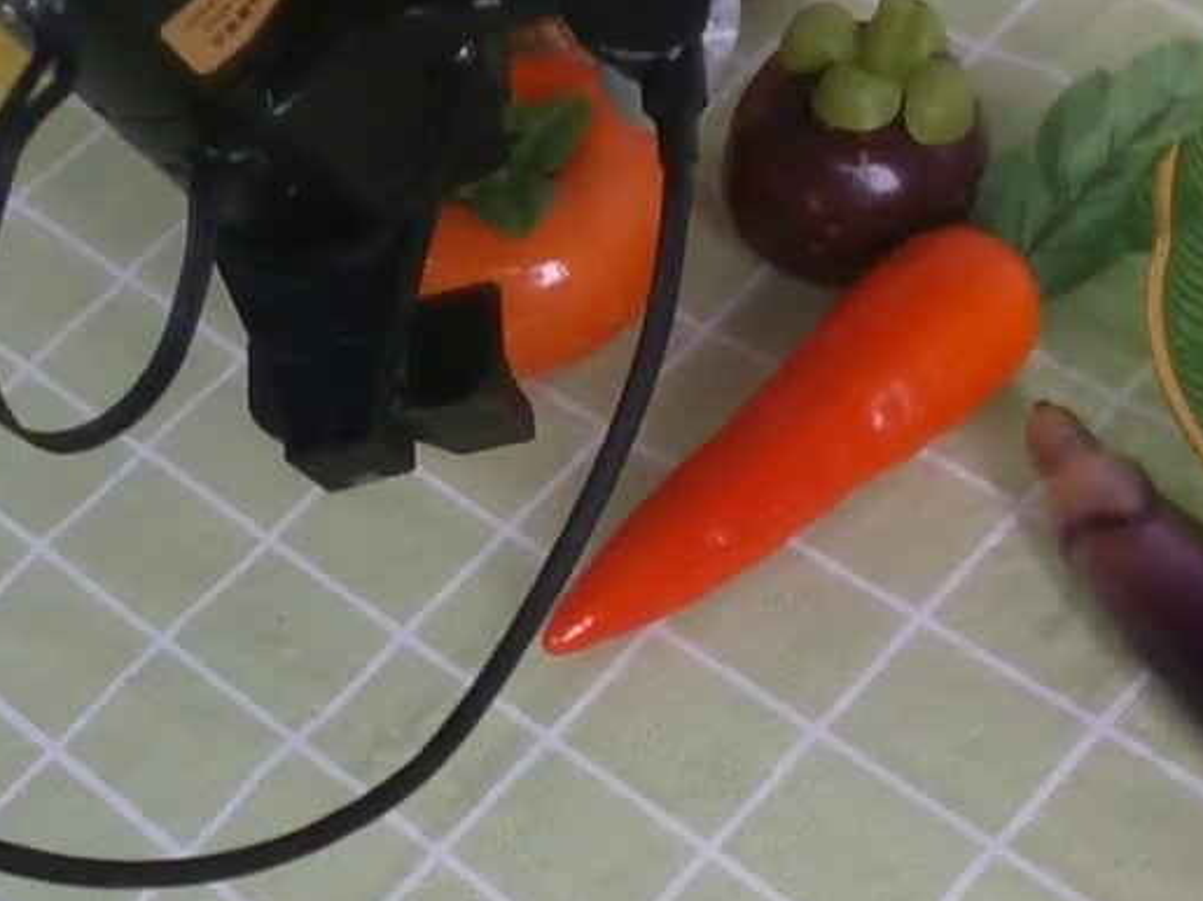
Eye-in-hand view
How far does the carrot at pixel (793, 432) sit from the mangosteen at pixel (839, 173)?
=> 7.0 cm
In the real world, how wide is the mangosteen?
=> 6.4 cm
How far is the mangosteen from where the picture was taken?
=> 51.6 cm
